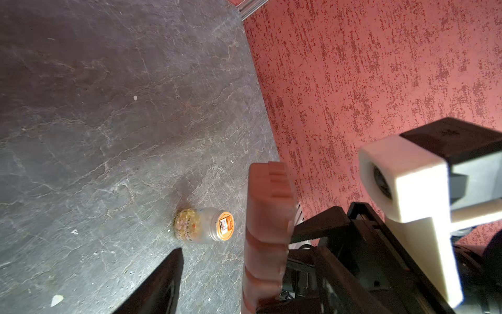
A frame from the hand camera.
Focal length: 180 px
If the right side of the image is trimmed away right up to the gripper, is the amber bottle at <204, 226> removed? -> No
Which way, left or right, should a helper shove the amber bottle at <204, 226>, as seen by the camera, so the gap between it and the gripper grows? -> Left
